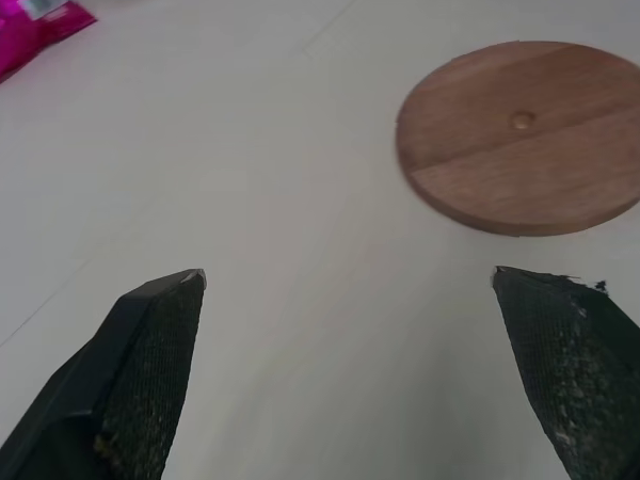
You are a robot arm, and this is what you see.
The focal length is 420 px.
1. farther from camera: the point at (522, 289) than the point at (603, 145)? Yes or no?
no
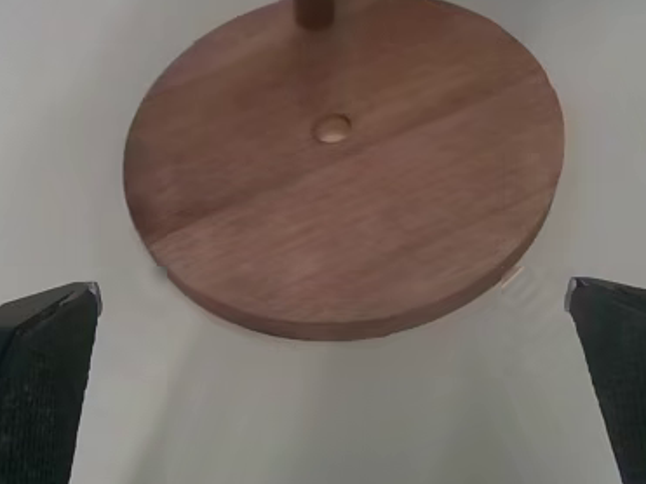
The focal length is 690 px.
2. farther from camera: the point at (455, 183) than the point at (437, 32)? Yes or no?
no
